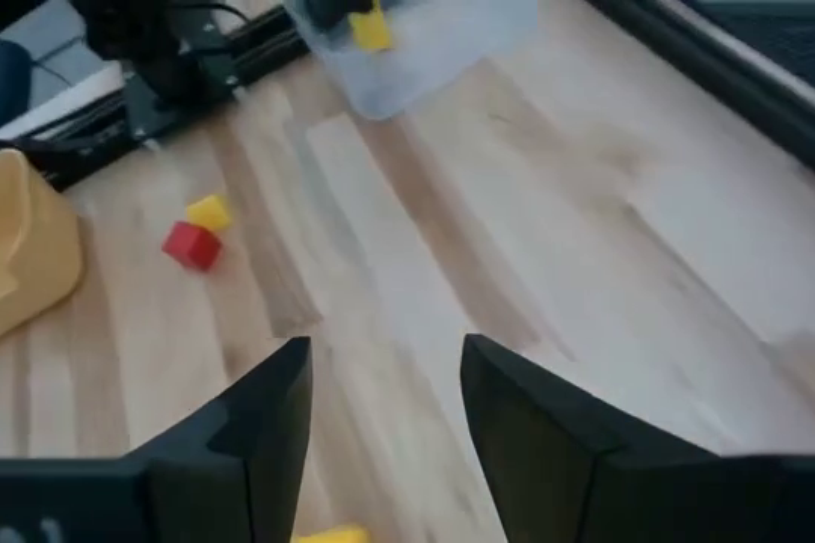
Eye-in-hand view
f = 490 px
Q: After trading the spots of the yellow block at x=370, y=27 and the yellow cube at x=209, y=216, which way would the yellow cube at x=209, y=216 have moved in the picture, right or left?
A: right
Q: If a box is put right beside the yellow cube at x=209, y=216 on its left-hand side in the picture, is it horizontally closer to the yellow block at x=370, y=27 than the yellow cube at x=209, y=216 is?
A: no
